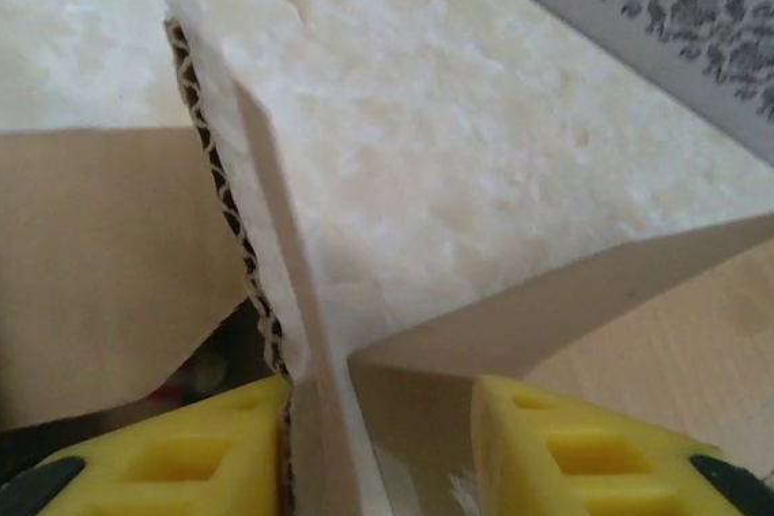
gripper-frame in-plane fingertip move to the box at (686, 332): 0.101 metres right and 0.046 metres down
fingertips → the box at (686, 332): 0.132 metres
